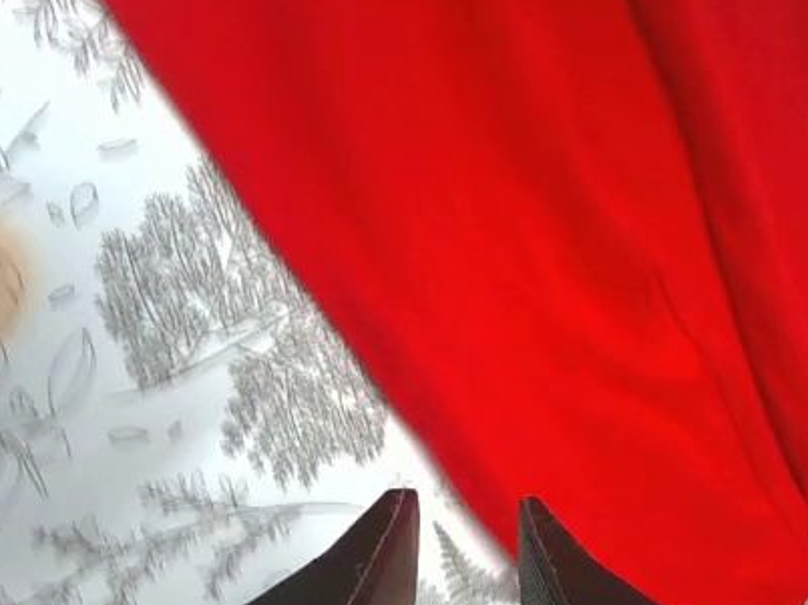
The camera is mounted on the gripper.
Query: Am I, at my fingertips, closer than 10 inches to the red t-shirt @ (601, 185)?
Result: Yes
